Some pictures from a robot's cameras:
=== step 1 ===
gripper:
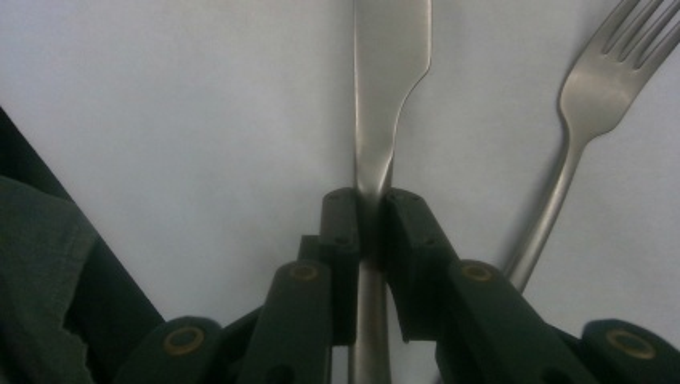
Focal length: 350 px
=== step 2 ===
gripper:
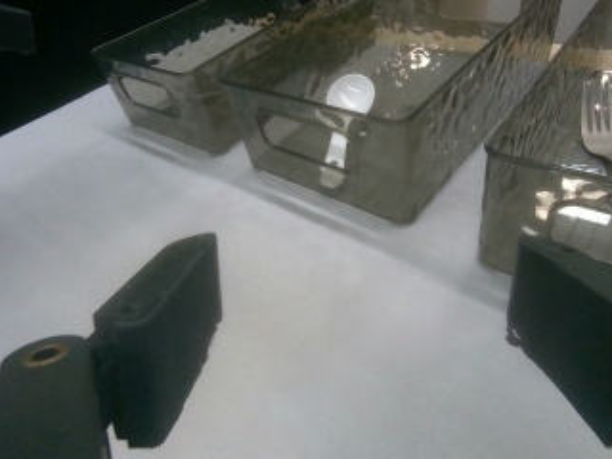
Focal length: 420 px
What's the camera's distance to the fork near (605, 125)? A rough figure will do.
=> That's 30 centimetres.
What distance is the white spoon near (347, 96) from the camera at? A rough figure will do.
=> 36 centimetres or so.
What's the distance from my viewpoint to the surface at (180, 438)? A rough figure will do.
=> Roughly 20 centimetres from the viewpoint.
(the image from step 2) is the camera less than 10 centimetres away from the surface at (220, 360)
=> No
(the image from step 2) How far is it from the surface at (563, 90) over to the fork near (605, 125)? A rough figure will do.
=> Best guess: 6 centimetres.
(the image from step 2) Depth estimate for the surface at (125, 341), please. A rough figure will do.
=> Roughly 6 centimetres.
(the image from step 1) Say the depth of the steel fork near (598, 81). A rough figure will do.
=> Roughly 12 centimetres from the viewpoint.
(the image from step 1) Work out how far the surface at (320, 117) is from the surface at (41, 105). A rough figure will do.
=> approx 10 centimetres
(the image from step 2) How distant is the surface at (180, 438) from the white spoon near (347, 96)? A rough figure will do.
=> Somewhere around 28 centimetres.
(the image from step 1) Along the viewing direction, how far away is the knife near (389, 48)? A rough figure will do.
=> Depth: 9 centimetres.
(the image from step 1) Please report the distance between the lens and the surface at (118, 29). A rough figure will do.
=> Roughly 12 centimetres from the viewpoint.
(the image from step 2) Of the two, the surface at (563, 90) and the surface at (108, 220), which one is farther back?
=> The surface at (108, 220) is the farther one.
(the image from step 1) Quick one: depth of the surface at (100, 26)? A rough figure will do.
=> Roughly 12 centimetres from the viewpoint.
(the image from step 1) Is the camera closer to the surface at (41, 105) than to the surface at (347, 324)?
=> No
